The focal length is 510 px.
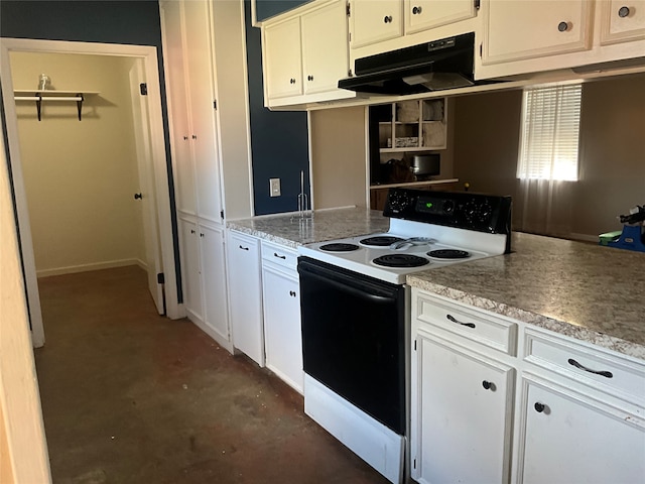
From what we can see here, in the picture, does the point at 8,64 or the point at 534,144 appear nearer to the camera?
the point at 8,64

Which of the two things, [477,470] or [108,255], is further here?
[108,255]

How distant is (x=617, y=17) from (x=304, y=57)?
1688 mm

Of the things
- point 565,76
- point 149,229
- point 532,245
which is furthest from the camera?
point 149,229

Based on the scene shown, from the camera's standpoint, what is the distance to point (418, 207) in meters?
2.49

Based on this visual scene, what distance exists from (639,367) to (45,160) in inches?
225

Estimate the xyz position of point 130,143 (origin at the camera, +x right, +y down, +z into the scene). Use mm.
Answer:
(-2172, -1112, 5801)

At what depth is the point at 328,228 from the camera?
9.62 feet

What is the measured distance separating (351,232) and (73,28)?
2476mm

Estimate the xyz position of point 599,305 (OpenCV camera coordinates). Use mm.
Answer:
(806, 184, 1494)

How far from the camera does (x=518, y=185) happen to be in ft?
21.7

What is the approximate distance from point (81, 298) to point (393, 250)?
3664 millimetres

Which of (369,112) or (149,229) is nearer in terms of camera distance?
(369,112)

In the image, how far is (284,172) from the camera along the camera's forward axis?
3.46 m

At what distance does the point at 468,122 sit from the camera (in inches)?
259

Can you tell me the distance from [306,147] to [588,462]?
2.56 m

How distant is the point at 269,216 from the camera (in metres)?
3.42

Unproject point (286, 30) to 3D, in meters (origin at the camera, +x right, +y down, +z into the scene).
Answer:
(-0.21, -1.23, 3.00)

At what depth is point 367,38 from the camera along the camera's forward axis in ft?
7.95

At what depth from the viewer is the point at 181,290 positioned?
4.27 m

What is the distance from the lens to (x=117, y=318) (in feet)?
14.2

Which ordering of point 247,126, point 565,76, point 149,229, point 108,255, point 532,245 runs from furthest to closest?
point 108,255
point 149,229
point 247,126
point 532,245
point 565,76

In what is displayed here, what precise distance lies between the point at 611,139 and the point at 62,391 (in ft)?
20.9
